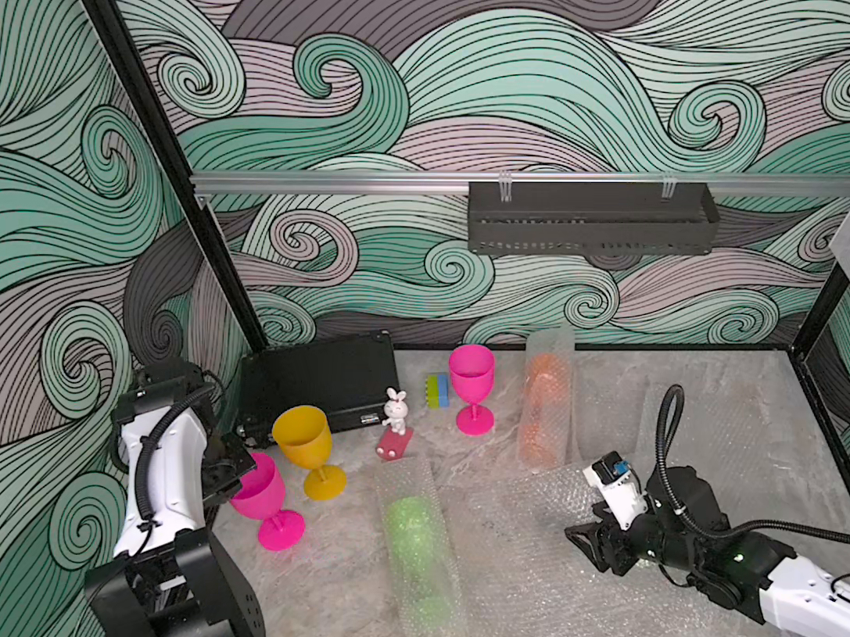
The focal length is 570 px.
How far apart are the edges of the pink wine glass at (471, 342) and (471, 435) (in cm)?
19.1
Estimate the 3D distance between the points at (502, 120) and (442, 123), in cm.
9.9
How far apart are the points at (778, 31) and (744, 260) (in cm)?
40.4
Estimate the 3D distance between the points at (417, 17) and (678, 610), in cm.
94.6
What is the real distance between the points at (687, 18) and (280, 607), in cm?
105.5
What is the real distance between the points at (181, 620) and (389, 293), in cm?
83.0
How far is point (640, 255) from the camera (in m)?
1.114
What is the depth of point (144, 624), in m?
0.436
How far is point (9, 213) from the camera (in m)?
0.645
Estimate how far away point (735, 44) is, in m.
0.830
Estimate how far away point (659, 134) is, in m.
0.924
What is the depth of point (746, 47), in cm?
83.2
